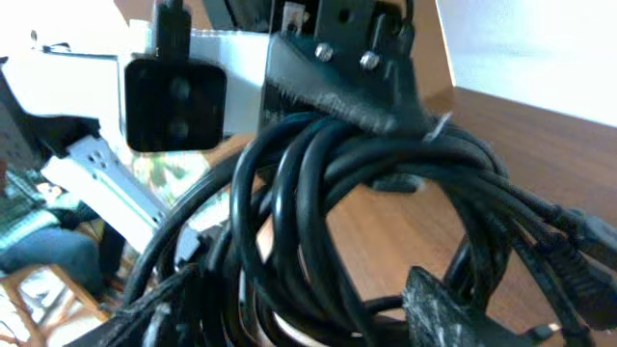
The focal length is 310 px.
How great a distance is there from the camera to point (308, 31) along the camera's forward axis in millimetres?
157

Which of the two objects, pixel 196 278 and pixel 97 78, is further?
pixel 97 78

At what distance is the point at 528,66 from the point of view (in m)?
0.705

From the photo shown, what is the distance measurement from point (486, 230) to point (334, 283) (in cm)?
6.4

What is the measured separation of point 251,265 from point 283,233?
0.042ft

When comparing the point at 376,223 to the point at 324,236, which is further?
the point at 376,223

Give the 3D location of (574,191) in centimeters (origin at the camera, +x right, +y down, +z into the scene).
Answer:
(42.1, 3.0, 48.8)

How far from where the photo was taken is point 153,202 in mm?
415

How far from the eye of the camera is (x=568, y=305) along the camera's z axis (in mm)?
101

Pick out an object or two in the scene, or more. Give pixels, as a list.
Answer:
- cables [318,193]

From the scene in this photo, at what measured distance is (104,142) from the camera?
394 mm

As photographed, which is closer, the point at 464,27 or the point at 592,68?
the point at 592,68

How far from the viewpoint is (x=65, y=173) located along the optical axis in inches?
14.59

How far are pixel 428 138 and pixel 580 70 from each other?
2.391ft

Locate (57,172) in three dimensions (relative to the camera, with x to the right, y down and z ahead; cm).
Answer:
(-29.6, 0.0, 36.9)

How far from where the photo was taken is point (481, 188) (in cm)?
9.4

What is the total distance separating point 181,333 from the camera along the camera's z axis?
7.6 cm

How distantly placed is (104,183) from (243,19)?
0.289 meters
